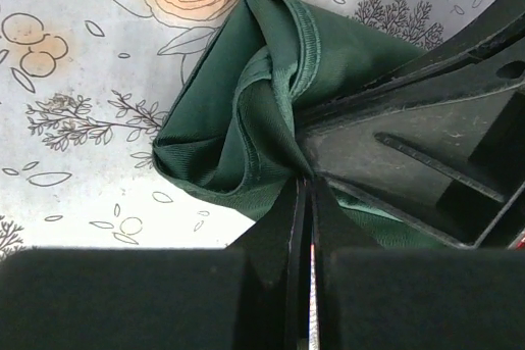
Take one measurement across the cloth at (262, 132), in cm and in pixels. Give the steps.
True size ≈ 7.1 cm
Endpoints: (217, 203), (338, 15)
Apparent size = √((338 − 217)² + (203 − 15)²) = 224 px
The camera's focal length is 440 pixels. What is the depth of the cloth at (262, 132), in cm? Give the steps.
Distance = focal length × true size ÷ apparent size = 440 × 7.1 ÷ 224 = 13.9 cm
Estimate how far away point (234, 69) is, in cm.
14.1
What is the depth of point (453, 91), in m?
0.136
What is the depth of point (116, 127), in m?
0.139
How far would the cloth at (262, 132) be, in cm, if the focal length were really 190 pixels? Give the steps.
Distance = focal length × true size ÷ apparent size = 190 × 7.1 ÷ 224 = 6.0 cm
